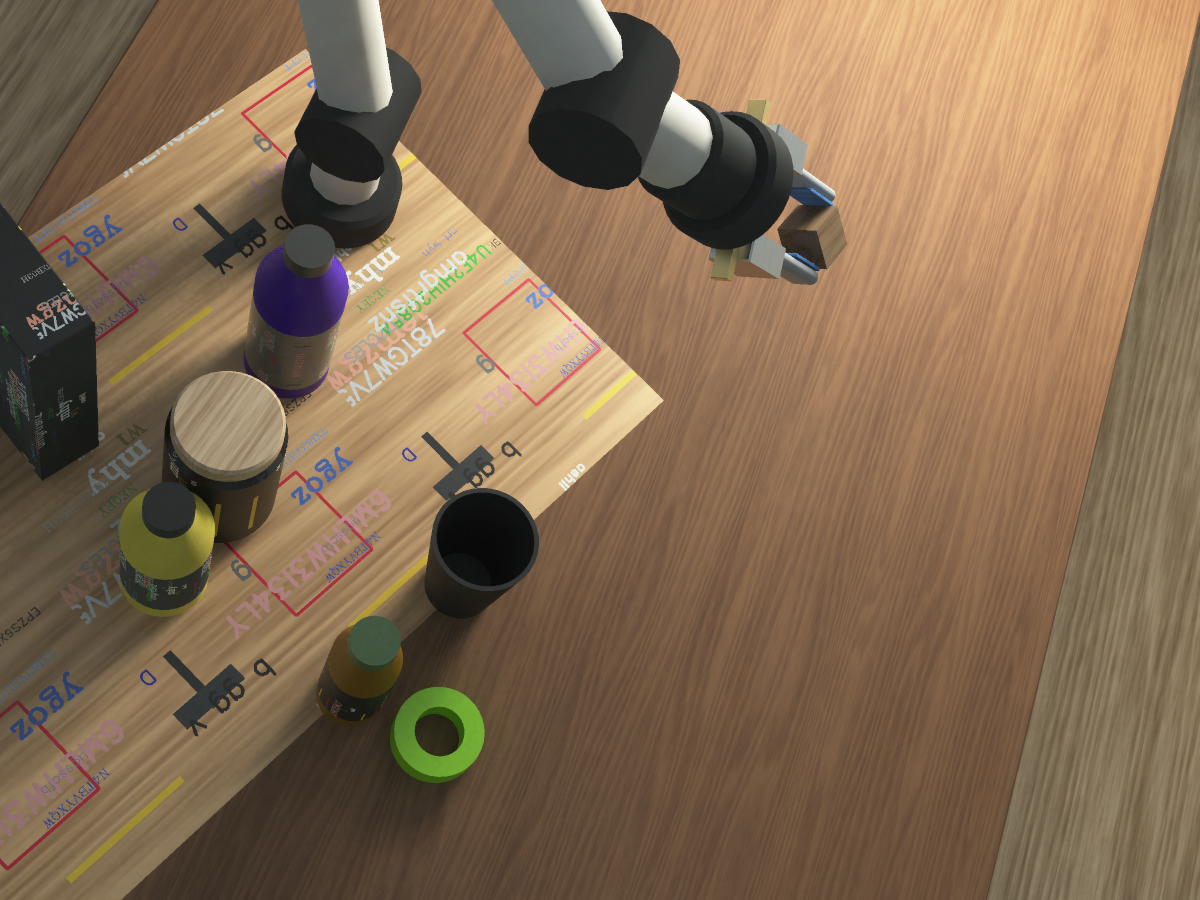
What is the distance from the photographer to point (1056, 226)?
4.554ft

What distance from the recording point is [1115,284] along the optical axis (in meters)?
1.38

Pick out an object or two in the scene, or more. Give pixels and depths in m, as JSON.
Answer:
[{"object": "cup", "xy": [478, 551], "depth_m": 1.138}]

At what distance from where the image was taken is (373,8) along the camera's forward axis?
1026mm

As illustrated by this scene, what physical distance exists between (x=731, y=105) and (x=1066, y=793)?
1.15 meters

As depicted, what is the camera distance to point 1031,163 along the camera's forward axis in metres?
1.41

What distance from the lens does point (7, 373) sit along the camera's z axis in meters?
0.99

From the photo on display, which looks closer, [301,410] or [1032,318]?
[301,410]

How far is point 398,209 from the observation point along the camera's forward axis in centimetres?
123.8

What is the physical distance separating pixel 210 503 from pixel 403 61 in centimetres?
31.8

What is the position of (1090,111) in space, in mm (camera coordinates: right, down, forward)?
(417, -287, 1445)

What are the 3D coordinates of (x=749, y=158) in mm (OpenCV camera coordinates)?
(85, -165, 965)

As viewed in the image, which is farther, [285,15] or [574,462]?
[285,15]

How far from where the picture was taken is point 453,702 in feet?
3.57

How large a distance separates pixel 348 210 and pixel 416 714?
1.171 ft

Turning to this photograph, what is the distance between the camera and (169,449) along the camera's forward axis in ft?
3.34

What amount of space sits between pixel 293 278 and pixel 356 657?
0.24 m

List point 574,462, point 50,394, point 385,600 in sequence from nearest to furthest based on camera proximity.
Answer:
point 50,394 → point 385,600 → point 574,462
